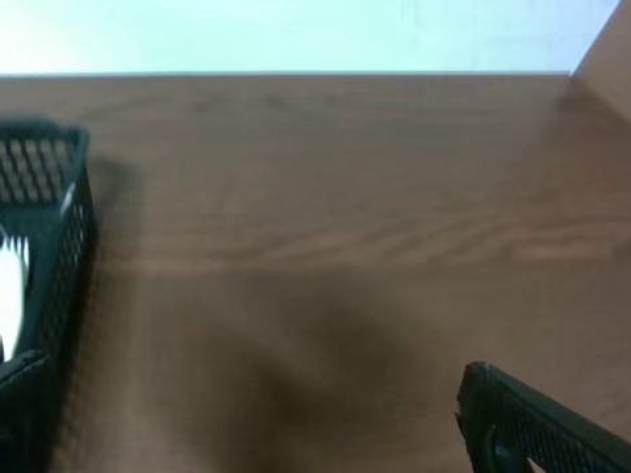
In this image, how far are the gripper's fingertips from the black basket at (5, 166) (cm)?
34.7
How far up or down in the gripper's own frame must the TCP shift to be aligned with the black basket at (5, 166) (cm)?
down 2.4
